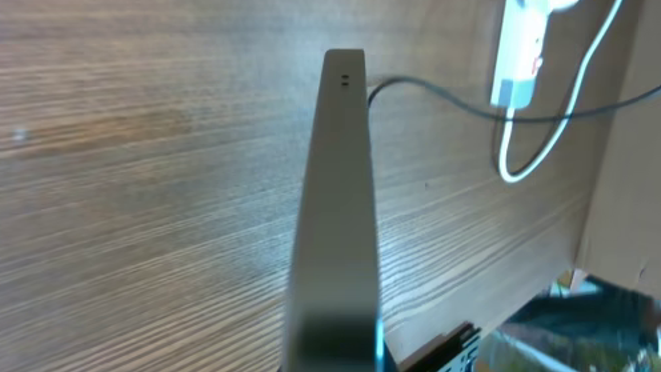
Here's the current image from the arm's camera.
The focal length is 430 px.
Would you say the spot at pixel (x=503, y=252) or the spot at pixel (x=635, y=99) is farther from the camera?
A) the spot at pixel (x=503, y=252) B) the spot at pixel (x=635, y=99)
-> B)
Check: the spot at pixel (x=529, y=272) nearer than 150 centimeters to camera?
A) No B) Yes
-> B)
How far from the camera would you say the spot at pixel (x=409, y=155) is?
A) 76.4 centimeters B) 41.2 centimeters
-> B)
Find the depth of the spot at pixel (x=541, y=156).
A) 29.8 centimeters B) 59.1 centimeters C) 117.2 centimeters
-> B)
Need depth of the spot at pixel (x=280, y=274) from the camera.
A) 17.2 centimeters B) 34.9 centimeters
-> B)
